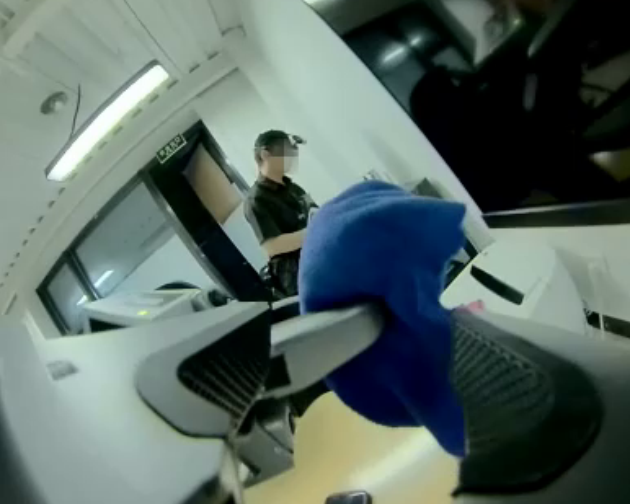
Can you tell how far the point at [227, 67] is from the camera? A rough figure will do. Roughly 201cm
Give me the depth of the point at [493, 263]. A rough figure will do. Roughly 77cm
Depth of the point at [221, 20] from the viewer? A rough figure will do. Roughly 155cm
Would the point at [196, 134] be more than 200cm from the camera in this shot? Yes
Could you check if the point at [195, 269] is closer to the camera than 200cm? No
